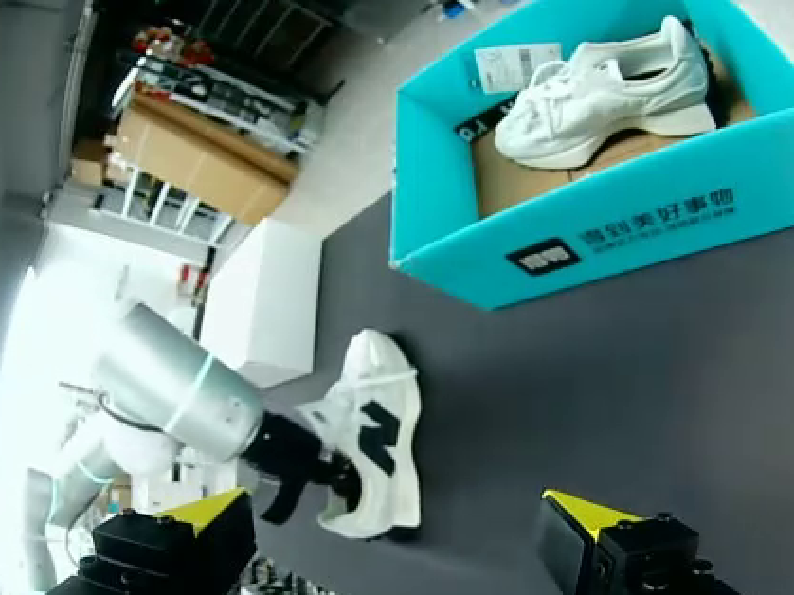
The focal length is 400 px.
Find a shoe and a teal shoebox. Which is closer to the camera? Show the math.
Shoe: at (364, 419), depth ≈ 49.6 cm
Teal shoebox: at (620, 203), depth ≈ 25.1 cm
Depths: 25.1 < 49.6
Closer: teal shoebox
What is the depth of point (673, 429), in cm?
29.2
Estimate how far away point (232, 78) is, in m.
2.65
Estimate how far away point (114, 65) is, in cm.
278.6
